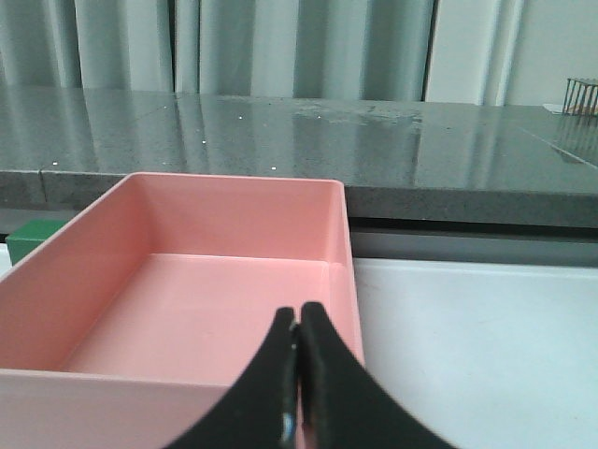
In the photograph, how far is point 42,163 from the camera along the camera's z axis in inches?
22.11

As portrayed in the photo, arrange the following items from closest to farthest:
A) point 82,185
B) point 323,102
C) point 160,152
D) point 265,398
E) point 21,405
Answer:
point 265,398 < point 21,405 < point 82,185 < point 160,152 < point 323,102

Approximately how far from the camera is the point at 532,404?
0.35 metres

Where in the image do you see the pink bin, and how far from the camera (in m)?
(188, 310), 0.445 m

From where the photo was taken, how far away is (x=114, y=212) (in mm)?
466

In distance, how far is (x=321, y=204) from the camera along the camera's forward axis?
0.52 metres

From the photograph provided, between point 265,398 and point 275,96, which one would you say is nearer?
point 265,398

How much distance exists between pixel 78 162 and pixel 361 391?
1.889ft

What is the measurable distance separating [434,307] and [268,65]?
0.83 m

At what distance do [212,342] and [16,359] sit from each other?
0.477 ft

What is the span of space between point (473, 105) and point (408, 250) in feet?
2.21

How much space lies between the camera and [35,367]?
340 mm

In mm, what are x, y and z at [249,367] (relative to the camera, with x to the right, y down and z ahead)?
(-9, 28, 84)

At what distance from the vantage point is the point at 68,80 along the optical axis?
1.15 metres

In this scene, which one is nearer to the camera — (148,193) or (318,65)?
(148,193)

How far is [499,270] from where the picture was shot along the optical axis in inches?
21.40

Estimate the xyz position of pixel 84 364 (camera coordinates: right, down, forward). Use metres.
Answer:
(-0.170, 0.121, 0.373)

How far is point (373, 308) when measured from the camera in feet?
1.53
